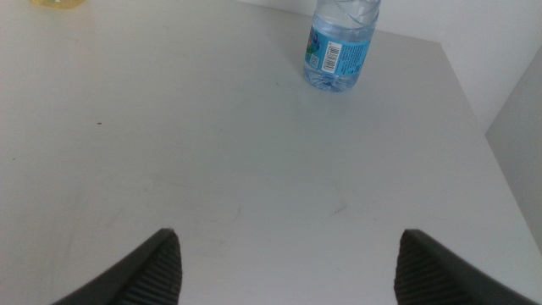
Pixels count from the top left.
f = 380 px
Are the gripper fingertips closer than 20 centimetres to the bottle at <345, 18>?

No.

